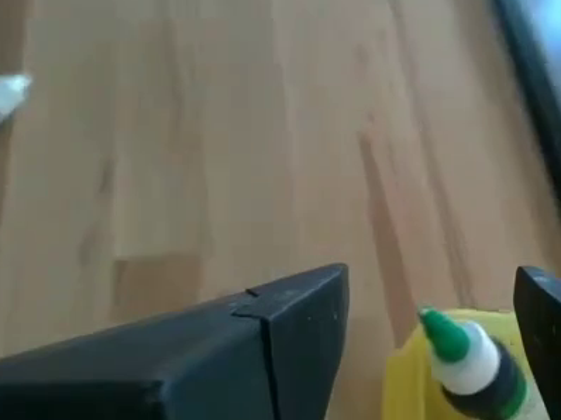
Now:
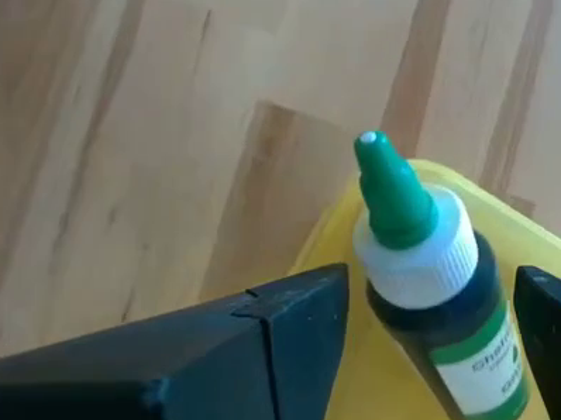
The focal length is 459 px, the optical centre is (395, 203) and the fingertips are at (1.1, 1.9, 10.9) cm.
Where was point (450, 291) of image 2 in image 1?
[490, 376]
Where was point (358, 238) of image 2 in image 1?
[431, 364]
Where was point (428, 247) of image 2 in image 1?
[470, 355]
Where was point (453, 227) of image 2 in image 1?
[479, 340]
